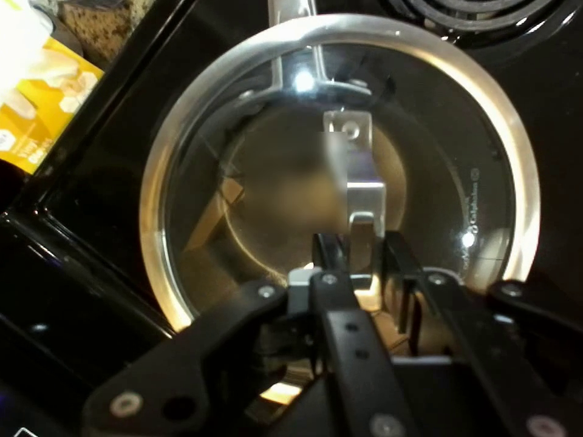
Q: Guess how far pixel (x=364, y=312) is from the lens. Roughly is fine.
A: 11 centimetres
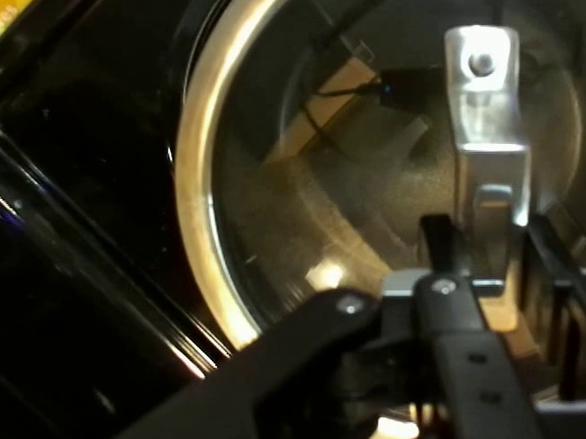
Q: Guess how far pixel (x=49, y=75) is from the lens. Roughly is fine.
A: 37 centimetres
